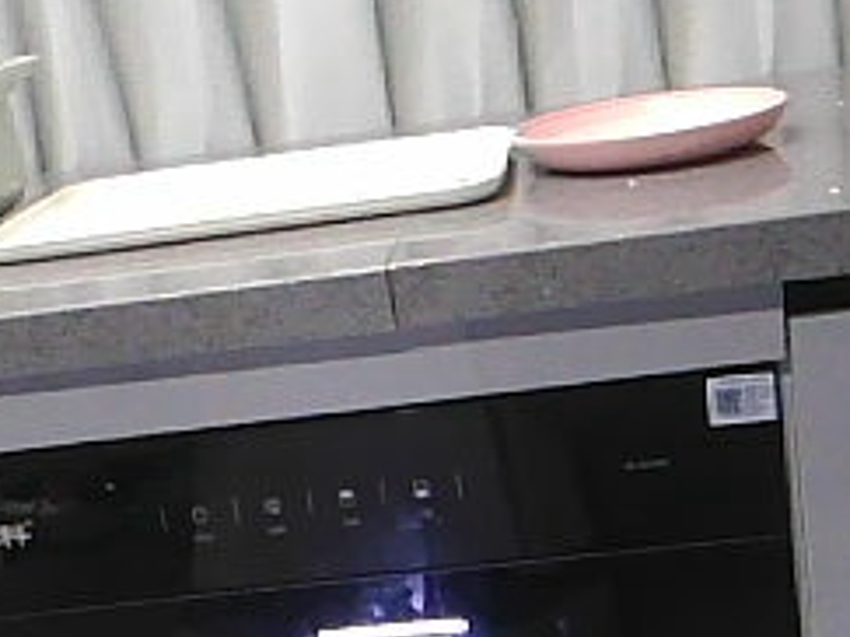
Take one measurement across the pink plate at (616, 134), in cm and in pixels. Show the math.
Actual size: about 18.4 cm
Endpoints: (516, 149), (782, 111)
Size in pixels = sqrt((782 - 516)^2 + (149 - 111)^2) = 269 px
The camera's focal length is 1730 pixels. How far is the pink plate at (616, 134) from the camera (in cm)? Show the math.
Distance = focal length * actual size / size in pixels = 1730 * 18.4 / 269 = 118.3 cm
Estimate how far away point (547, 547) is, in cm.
107.7
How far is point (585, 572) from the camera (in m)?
1.08
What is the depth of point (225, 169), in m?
1.56
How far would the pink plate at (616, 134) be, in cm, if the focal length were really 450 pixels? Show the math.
Distance = focal length * actual size / size in pixels = 450 * 18.4 / 269 = 30.8 cm
